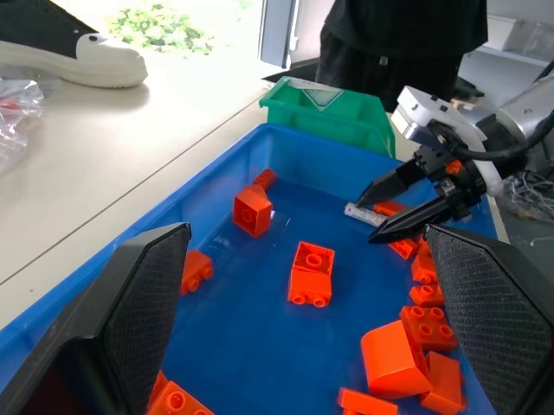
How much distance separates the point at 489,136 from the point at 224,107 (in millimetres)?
391

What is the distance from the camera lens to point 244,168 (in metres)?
0.329

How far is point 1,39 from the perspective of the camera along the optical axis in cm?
48.1

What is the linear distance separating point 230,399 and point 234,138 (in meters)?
0.341

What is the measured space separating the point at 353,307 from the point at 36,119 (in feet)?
1.385

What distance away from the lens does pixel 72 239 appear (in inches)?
10.90

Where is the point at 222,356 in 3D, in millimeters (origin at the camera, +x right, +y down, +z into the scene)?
(-34, 91, 212)

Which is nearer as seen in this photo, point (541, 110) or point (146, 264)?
point (146, 264)

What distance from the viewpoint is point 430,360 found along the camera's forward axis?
20.5 cm

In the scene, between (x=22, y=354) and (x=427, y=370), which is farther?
(x=427, y=370)

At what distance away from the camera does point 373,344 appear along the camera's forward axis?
0.678 ft

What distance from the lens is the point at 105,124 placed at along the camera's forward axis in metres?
0.441

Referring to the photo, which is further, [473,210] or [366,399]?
[473,210]

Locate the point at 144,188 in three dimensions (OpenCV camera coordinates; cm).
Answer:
(-13.3, -2.4, 34.3)

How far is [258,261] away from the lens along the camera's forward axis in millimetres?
279

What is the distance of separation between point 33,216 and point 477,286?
1.098 feet

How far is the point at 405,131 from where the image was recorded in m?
0.248
